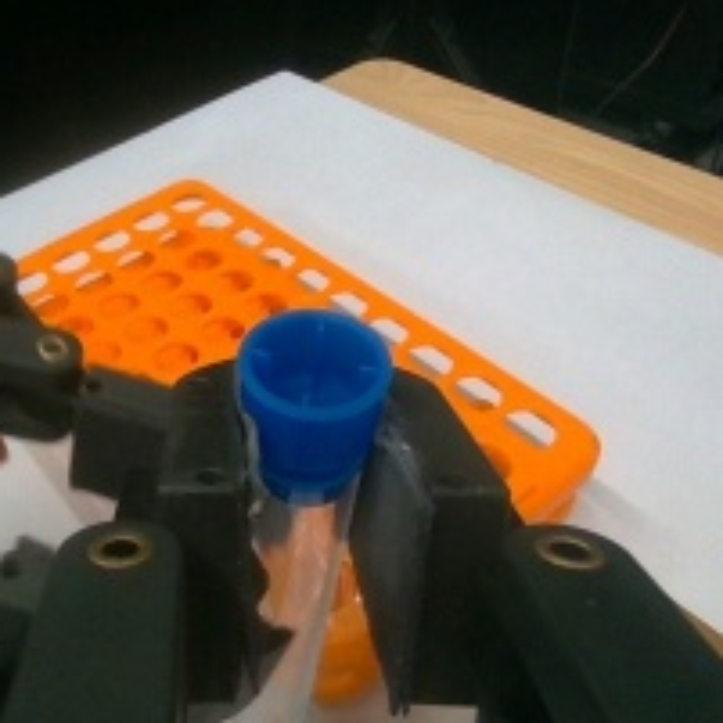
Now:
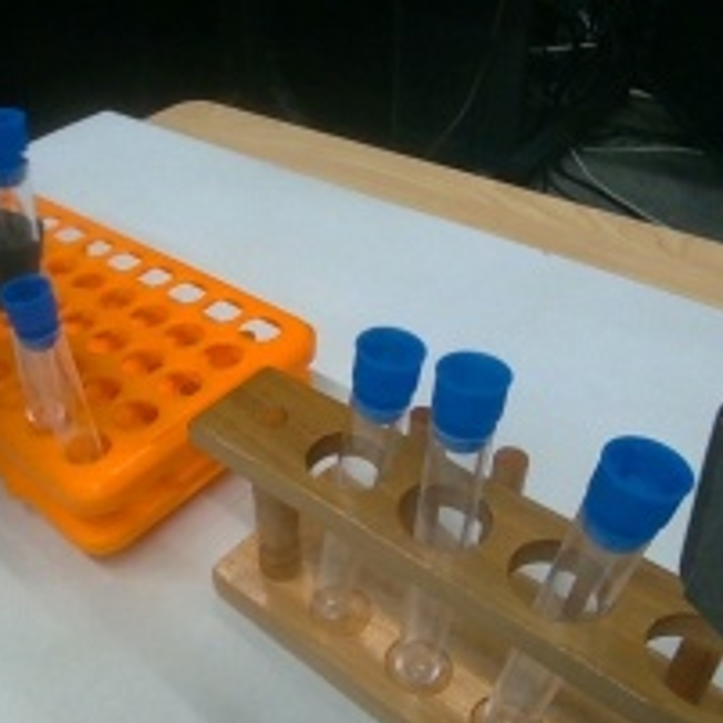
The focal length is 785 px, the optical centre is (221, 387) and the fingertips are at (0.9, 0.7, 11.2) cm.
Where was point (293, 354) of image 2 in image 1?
[575, 468]
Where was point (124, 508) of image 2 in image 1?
[361, 653]
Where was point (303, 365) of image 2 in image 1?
[587, 478]
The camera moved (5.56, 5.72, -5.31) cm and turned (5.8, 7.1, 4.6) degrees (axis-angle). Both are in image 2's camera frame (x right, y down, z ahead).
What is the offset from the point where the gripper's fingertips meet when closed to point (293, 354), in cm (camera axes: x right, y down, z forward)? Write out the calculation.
Match in image 1: (575, 468)
Lens distortion: small
Corrected for the turn = (575, 468) rotated by (-5.8, -7.1, -4.6) degrees = (476, 520)
Parallax in x = 476 - 293 = 183 px
Pixels from centre = 476 - 221 = 255 px
Depth = (focal length * move right - pixels from centre * move ahead) / parallax = (785 * 5.56 - 255 * (-5.31)) / 183 = (4364.6 - (-1354.05)) / 183 = 5718.65 / 183 = 31.2 cm
Right of the camera = (x - centre x) * depth / focal length = (293 - 221) * 31.2 / 785 = 2.9 cm
Down from the camera = (y - centre y) * depth / focal length = (354 - 387) * 31.2 / 785 = -1.3 cm
Offset = (right, down, depth) - fingertips = (2.9, -1.3, 31.2) - (0.9, 0.7, 11.2) = (2.0, -2.0, 20.0) cm
Between the fingers? no
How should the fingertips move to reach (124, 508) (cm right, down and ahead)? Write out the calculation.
Match in image 1: (361, 653)
Lens distortion: small
Corrected for the turn = (361, 653) rotated by (-5.8, -7.1, -4.6) degrees = (290, 731)
Parallax in y = 731 - 508 = 223 px
Pixels from centre = 731 - 387 = 344 px
Depth = (focal length * move down - pixels from centre * move ahead) / parallax = (785 * 5.72 - 344 * (-5.31)) / 223 = (4490.2 - (-1826.64)) / 223 = 6316.84 / 223 = 28.3 cm
Right of the camera = (x - centre x) * depth / focal length = (124 - 221) * 28.3 / 785 = -3.5 cm
Down from the camera = (y - centre y) * depth / focal length = (508 - 387) * 28.3 / 785 = 4.4 cm
Offset = (right, down, depth) - fingertips = (-3.5, 4.4, 28.3) - (0.9, 0.7, 11.2) = (-4.4, 3.7, 17.1) cm
Between the fingers? no
